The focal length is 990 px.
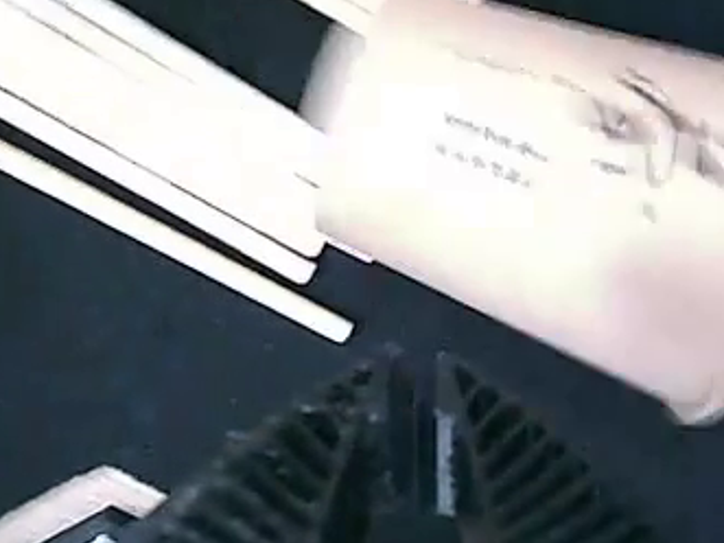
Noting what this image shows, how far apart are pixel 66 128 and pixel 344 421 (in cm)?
13.9

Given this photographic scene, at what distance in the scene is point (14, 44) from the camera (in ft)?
0.749

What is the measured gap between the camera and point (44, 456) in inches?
10.23

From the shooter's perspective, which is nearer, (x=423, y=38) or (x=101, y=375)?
(x=423, y=38)

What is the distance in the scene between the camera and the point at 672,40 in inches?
8.69

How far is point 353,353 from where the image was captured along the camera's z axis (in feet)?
0.813

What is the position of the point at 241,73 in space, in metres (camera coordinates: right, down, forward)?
(-0.027, -0.045, 0.228)

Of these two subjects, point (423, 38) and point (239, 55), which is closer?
point (423, 38)

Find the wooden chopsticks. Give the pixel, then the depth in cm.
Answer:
(51, 49), 22.8 cm

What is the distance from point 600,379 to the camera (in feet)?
0.810

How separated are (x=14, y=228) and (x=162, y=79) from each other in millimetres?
51

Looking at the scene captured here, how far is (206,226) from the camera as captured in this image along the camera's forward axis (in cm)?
23.8

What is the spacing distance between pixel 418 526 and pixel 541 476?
6.17 inches

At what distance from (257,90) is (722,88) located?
0.103 metres

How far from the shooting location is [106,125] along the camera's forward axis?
232mm

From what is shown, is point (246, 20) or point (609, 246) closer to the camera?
point (609, 246)

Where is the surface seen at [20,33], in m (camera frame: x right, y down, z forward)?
(-0.074, -0.052, 0.227)

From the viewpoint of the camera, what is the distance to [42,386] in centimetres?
25.4
